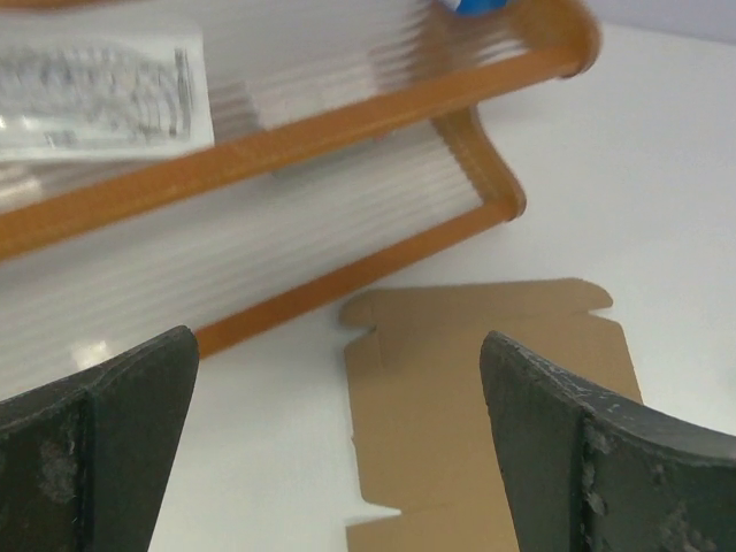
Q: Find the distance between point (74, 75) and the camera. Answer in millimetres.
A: 222 mm.
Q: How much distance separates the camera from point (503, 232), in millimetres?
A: 445 mm.
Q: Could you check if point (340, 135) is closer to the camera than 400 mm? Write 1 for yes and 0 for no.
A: 1
